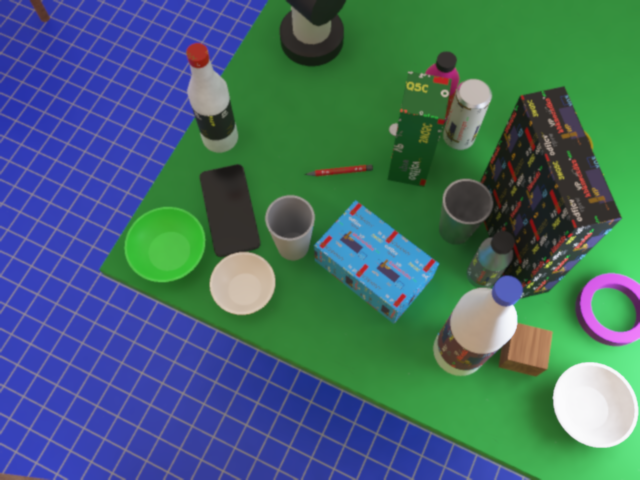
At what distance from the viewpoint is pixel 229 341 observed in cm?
170.6

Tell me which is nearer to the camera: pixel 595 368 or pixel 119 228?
pixel 595 368

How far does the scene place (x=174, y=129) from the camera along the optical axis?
192.7 centimetres

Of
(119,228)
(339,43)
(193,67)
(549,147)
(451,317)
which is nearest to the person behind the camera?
(549,147)

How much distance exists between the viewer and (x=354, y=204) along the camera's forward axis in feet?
3.453

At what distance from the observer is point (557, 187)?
819 mm

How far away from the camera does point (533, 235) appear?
3.028 ft

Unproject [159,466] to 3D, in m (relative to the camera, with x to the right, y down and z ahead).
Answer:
(-0.369, 0.520, 1.599)

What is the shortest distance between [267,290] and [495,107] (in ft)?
1.655

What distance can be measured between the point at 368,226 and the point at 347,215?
36 millimetres

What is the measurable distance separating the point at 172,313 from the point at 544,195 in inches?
43.74

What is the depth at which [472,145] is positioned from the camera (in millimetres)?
1165

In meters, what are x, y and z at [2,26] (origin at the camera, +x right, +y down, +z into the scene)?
(-0.939, -0.631, 2.059)

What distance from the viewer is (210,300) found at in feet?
3.505

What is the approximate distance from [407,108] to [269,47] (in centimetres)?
39.4

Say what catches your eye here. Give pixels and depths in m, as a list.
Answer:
- bowl [242, 283]: 1.074 m
- can [467, 113]: 1.056 m

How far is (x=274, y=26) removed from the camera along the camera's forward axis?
4.125ft

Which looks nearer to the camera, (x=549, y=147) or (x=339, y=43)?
(x=549, y=147)
